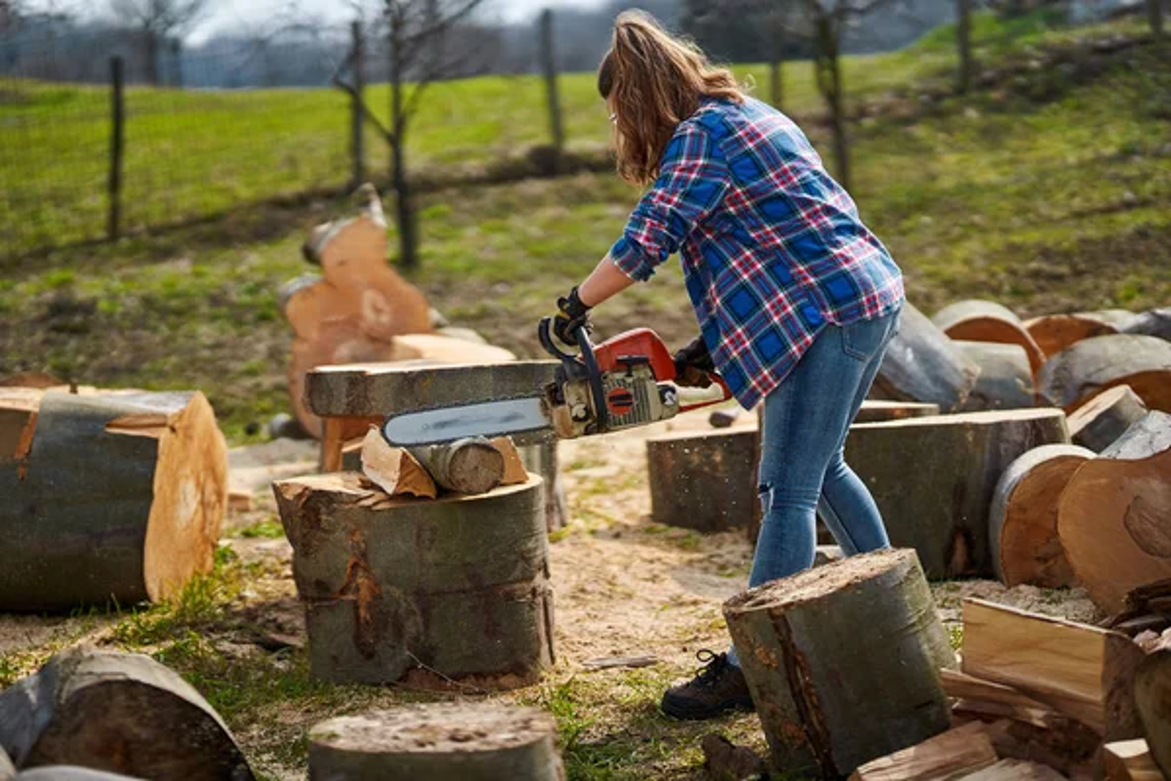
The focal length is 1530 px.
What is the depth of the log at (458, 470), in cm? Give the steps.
Edges: (423, 468), (502, 455)
Real span: about 22.3 cm
Span in pixels = sqrt((502 - 423)^2 + (468 - 455)^2) = 80 px
Depth = focal length * real span / span in pixels = 1530 * 22.3 / 80 = 426.5 cm
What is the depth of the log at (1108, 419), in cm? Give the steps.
Edges: (1072, 443), (1136, 393)
Real span: about 31.0 cm
Span in pixels = sqrt((1136 - 1072)^2 + (443 - 393)^2) = 81 px
Depth = focal length * real span / span in pixels = 1530 * 31.0 / 81 = 585.6 cm
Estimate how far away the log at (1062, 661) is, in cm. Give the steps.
Edges: (960, 650), (1133, 690)
Real span: about 37.3 cm
Span in pixels = sqrt((1133 - 960)^2 + (690 - 650)^2) = 178 px
Depth = focal length * real span / span in pixels = 1530 * 37.3 / 178 = 320.6 cm
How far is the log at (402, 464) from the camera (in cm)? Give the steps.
Edges: (362, 441), (435, 497)
Real span: about 25.8 cm
Span in pixels = sqrt((435 - 362)^2 + (497 - 441)^2) = 92 px
Depth = focal length * real span / span in pixels = 1530 * 25.8 / 92 = 429.1 cm
